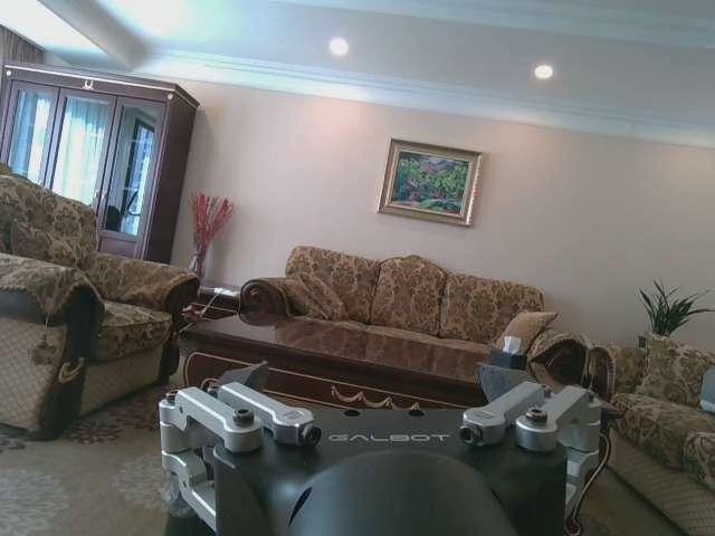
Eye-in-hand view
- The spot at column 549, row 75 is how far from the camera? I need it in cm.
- 321.7cm
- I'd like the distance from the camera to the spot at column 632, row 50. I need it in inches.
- 109.4in
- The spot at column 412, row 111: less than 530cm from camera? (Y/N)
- Y
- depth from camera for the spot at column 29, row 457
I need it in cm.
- 152.8cm
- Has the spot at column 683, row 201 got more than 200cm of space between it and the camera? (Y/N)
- Y
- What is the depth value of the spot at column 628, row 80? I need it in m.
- 3.102m
